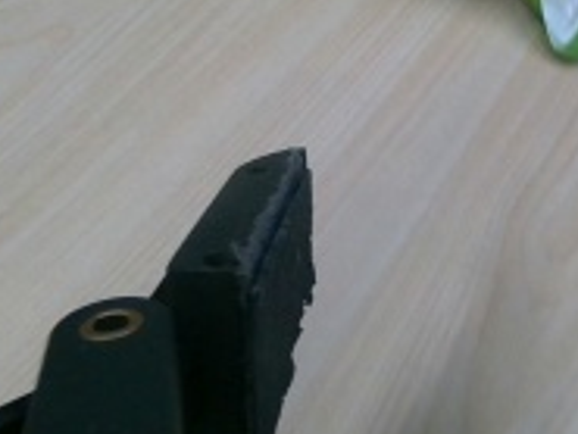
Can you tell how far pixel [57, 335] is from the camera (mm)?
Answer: about 73 mm
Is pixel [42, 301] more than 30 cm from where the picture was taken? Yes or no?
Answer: no
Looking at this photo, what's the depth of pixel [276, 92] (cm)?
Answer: about 20 cm
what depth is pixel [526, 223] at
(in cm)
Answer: about 17 cm
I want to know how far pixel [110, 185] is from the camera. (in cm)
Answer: about 19 cm
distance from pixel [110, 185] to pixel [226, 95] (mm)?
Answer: about 42 mm
